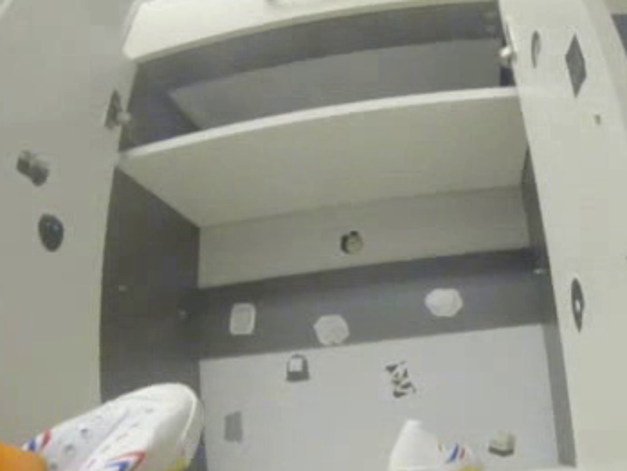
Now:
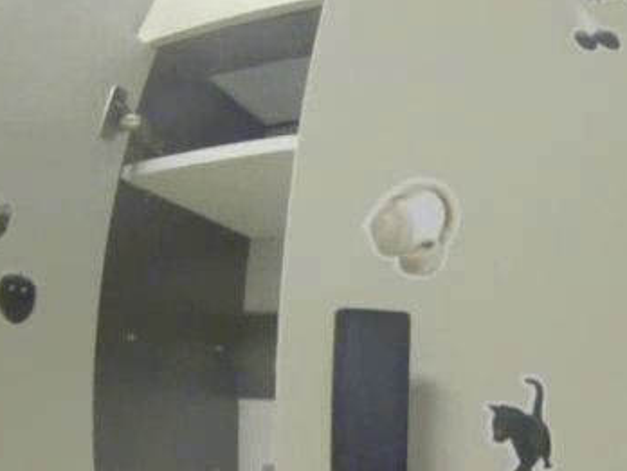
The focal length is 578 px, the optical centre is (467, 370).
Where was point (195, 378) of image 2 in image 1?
[165, 342]
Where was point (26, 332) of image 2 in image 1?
[57, 262]
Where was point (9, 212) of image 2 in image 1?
[48, 167]
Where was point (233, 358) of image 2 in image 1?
[194, 324]
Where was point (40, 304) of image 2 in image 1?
[66, 243]
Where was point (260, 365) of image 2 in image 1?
[216, 330]
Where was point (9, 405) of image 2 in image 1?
[45, 319]
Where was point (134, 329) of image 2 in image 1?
[124, 284]
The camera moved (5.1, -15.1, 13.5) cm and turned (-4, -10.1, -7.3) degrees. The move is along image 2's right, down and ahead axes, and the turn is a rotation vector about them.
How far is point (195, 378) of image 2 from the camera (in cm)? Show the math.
In image 1: (165, 342)
Lens distortion: too large to triangulate
Depth by eye ≈ 59.9 cm
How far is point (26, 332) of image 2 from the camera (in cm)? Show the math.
In image 1: (57, 262)
Lens distortion: too large to triangulate
Depth by eye ≈ 33.9 cm
